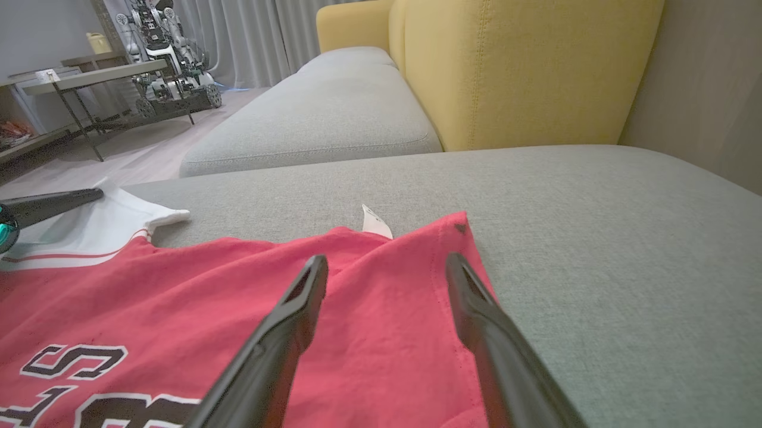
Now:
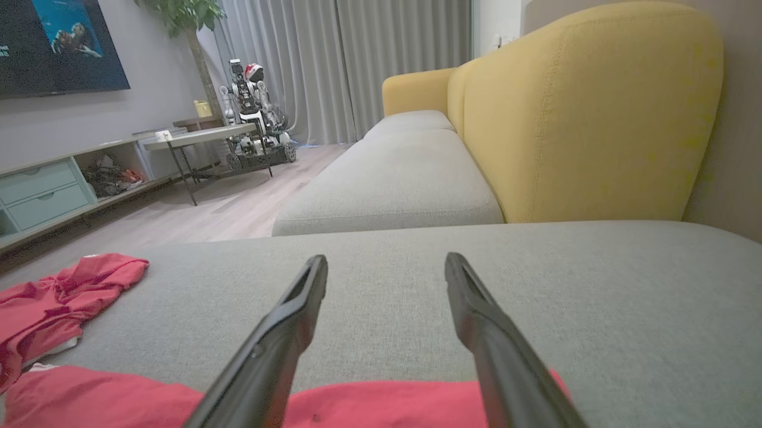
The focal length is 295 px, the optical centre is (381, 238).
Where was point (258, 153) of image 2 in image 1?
[175, 98]
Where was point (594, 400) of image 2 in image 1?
[534, 329]
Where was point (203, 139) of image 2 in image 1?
[100, 79]
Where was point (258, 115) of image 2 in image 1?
[170, 51]
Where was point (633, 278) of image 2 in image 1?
[573, 195]
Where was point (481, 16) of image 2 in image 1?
out of view
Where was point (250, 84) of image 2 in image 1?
[155, 12]
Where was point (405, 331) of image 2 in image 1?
hidden
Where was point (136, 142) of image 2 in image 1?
[13, 86]
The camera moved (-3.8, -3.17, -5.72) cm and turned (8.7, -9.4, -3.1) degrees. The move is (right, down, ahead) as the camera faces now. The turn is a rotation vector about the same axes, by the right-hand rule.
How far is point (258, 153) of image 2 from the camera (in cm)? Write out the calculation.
In image 1: (175, 98)
Lens distortion: small
Without the rotation = (175, 98) rotated by (-8.7, 9.4, 3.1) degrees = (254, 151)
Disparity in x = 254 - 258 = -4 px, too small to triangulate
Depth by eye: about 293.5 cm
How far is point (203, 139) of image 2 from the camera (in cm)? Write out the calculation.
In image 1: (100, 79)
Lens distortion: too large to triangulate
Depth by eye: about 202.4 cm
